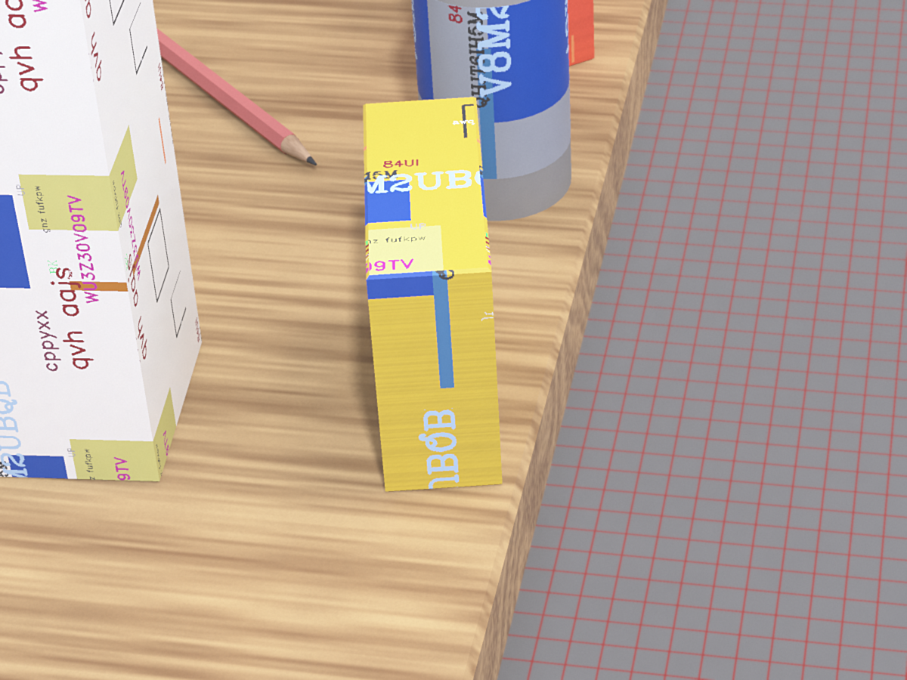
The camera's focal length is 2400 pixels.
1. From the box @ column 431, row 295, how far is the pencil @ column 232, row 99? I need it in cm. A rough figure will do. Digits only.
20
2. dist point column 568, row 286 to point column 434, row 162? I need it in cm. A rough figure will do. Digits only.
9
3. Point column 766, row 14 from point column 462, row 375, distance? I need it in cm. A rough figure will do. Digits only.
160
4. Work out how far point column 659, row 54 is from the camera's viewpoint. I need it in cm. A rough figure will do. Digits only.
209
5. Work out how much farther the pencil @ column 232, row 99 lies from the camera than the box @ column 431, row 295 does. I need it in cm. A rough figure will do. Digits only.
18
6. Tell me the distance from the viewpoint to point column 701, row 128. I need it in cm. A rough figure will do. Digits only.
200
